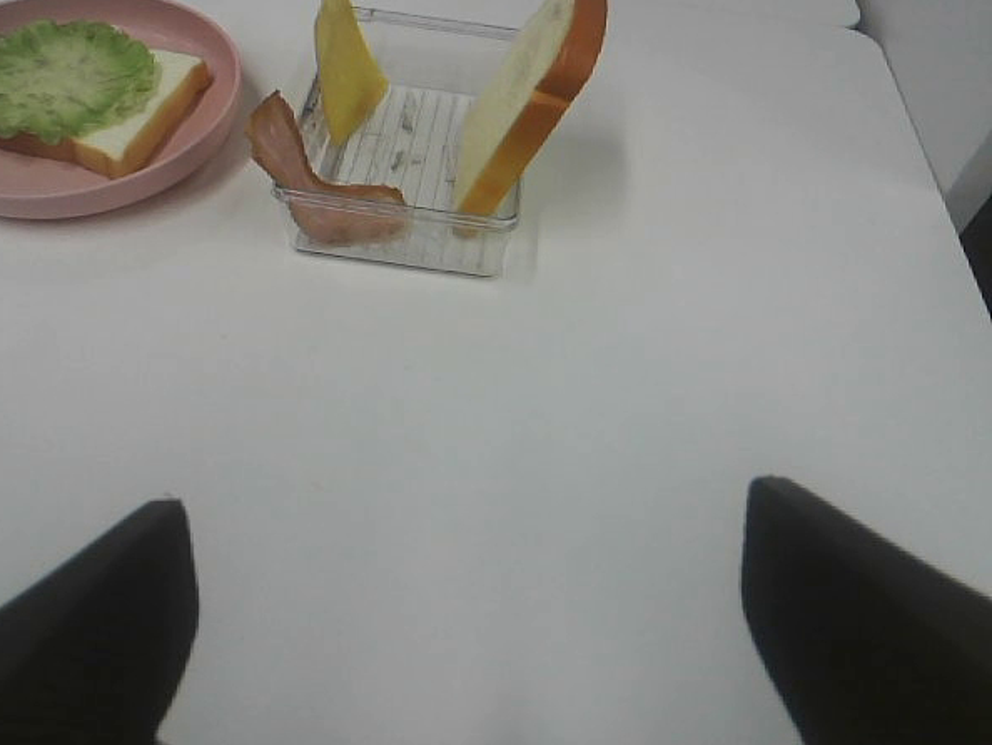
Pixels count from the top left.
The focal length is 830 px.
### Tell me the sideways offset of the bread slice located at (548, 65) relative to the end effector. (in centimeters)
right: 5.2cm

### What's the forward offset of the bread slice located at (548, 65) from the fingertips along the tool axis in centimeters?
33.2cm

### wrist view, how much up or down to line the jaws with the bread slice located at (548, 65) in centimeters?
up: 4.6cm

